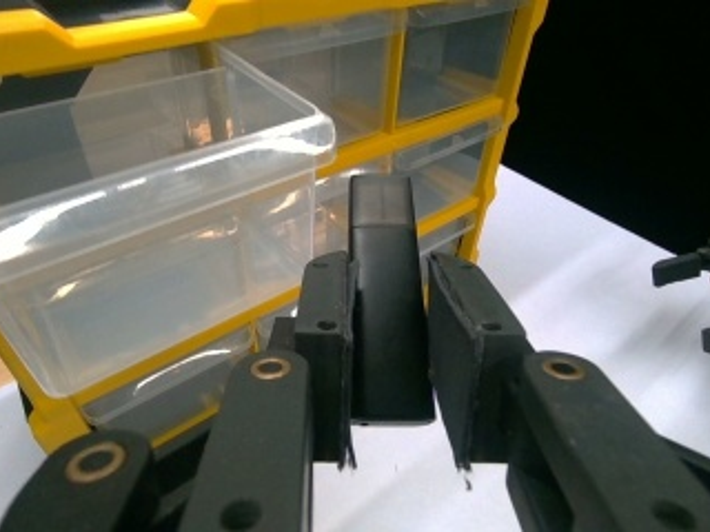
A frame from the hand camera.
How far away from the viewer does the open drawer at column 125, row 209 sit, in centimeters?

The open drawer at column 125, row 209 sits about 12.9 centimeters away.

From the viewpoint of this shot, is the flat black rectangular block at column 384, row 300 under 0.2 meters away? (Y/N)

Y

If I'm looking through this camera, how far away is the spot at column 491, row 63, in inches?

Depth: 14.4 inches.

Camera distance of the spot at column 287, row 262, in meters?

Its depth is about 0.205 meters.

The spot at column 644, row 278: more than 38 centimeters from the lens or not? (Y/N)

Y

